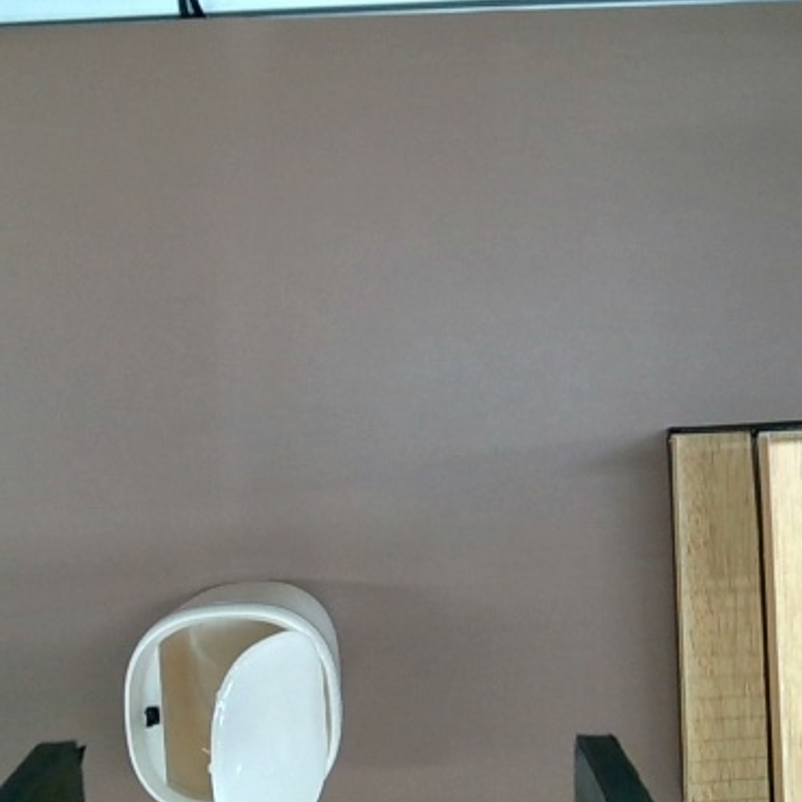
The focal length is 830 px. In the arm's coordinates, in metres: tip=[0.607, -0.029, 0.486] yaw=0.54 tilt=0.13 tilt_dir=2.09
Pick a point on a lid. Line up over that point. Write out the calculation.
Lid: pixel (272, 699)
Going straight down, the gripper lands at: (379, 517)
Gap right in the image ≈ -0.063 m
Gap up in the image ≈ -0.096 m
Image right, in the arm's axes = (cos(yaw), sin(yaw)) = (cos(0.54), sin(0.54)) = (0.858, 0.514)
Image up, in the arm's axes = (-sin(yaw), cos(yaw)) = (-0.514, 0.858)
Move = gap right × image right + gap up × image up = -0.063 × (0.858, 0.514) + (-0.096) × (-0.514, 0.858) = (-0.005, -0.115) m
New position = tip + move = (0.607, -0.029) + (-0.005, -0.115) = (0.602, -0.144) m
Distance to move = √((-0.005)² + (-0.115)²) = 0.115 m
Already lined up (within 0.02 m)? 0.115 ≥ 0.02, so no
